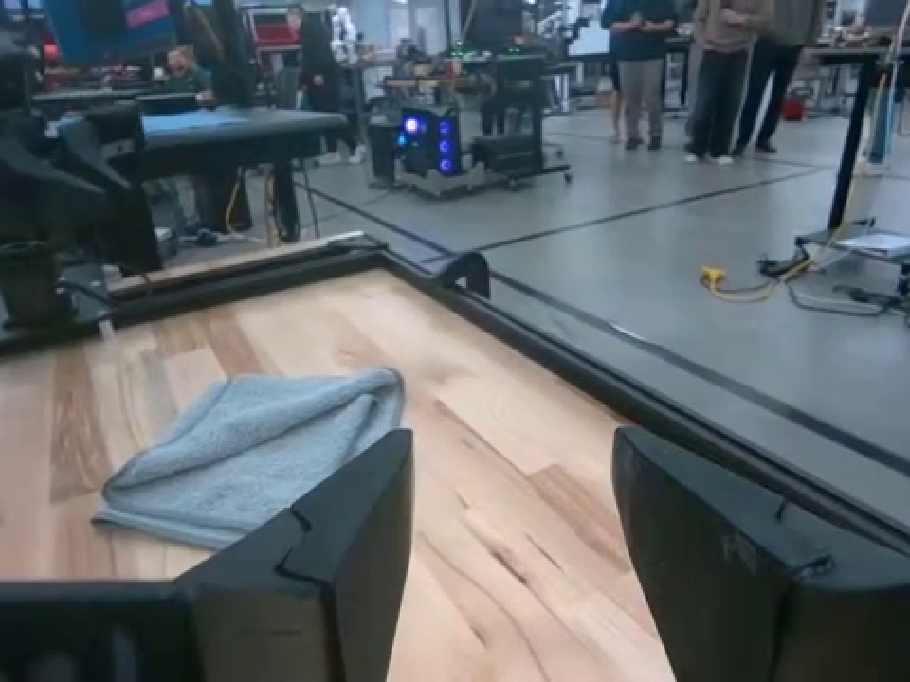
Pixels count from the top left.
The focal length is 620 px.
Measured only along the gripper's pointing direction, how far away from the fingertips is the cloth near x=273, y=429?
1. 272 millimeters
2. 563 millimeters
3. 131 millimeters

1.

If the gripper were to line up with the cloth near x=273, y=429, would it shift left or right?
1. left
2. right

1.

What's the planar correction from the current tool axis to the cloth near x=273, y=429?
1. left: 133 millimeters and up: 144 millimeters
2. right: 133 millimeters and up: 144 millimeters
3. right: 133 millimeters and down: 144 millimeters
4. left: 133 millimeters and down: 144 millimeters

4.

